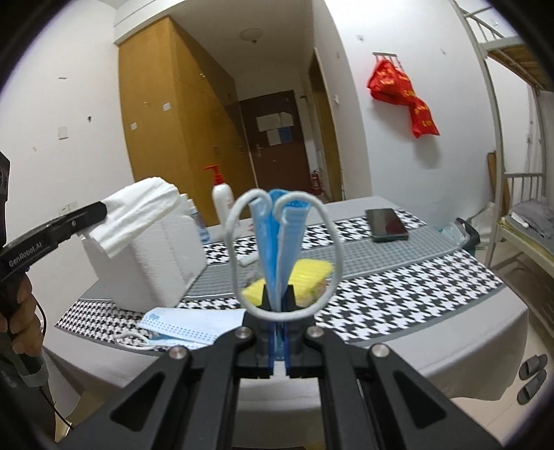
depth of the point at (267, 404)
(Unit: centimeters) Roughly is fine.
15
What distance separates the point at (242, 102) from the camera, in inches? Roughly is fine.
135
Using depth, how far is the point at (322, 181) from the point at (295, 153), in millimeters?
806
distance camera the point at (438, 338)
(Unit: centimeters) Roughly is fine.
16
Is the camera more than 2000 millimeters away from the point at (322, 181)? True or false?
True.
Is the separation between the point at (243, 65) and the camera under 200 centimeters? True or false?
False.
